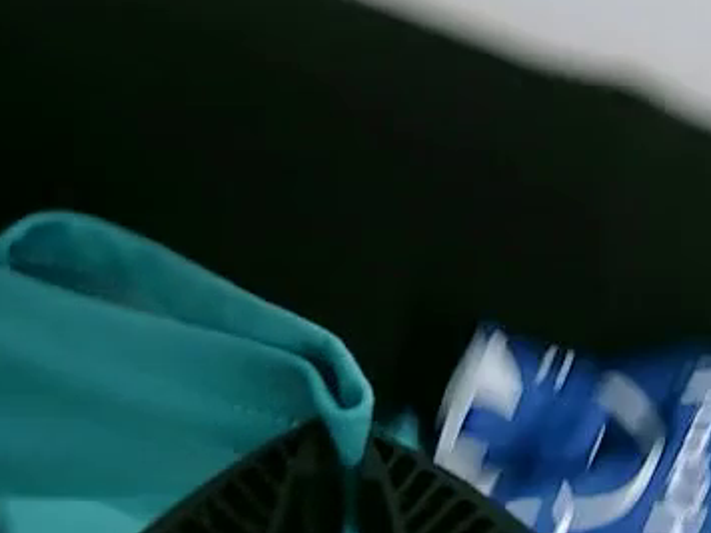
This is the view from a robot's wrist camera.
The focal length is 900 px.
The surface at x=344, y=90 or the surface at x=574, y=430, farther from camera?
The surface at x=344, y=90
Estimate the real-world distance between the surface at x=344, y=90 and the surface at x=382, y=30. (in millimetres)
Around 31 mm
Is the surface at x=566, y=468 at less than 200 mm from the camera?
No
